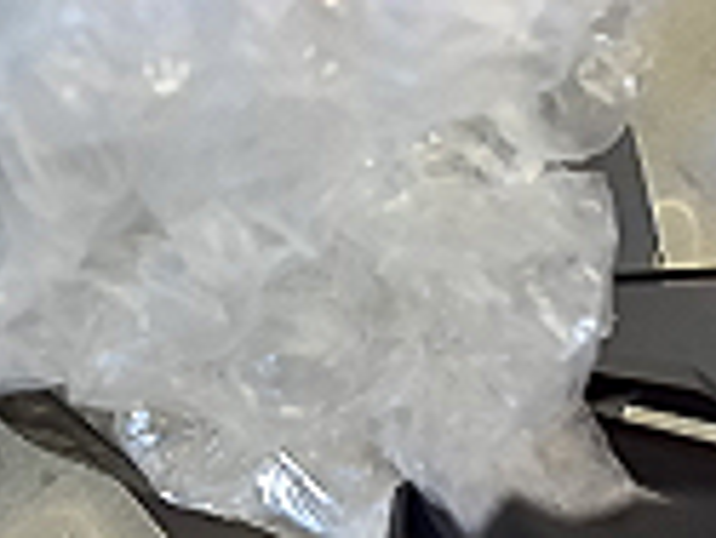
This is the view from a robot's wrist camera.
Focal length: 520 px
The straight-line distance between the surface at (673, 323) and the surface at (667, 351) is 12 mm.
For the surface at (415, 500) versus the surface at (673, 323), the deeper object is the surface at (673, 323).
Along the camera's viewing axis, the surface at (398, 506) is 107 mm out.
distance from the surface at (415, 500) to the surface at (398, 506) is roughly 4 mm
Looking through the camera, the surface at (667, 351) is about 209 mm away.
